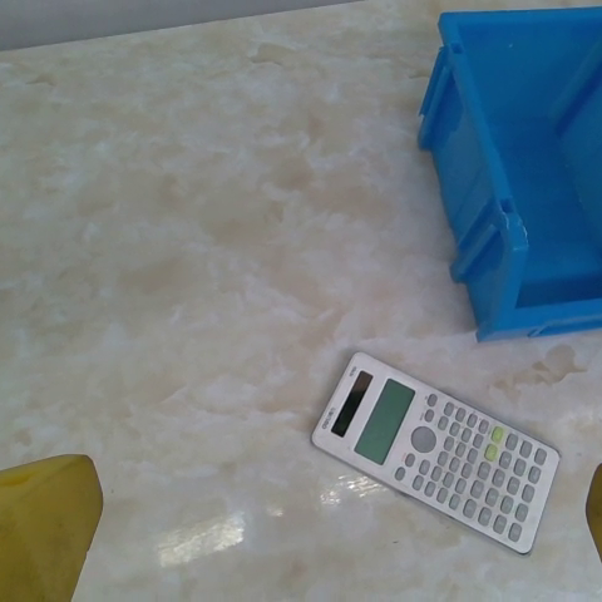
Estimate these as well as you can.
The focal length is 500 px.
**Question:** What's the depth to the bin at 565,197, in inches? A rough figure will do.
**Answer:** The camera is 18 inches from the bin at 565,197.

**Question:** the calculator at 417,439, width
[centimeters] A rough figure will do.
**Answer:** About 8 centimeters across.

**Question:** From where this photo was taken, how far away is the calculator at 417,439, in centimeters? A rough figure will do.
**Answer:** 36 centimeters, roughly.

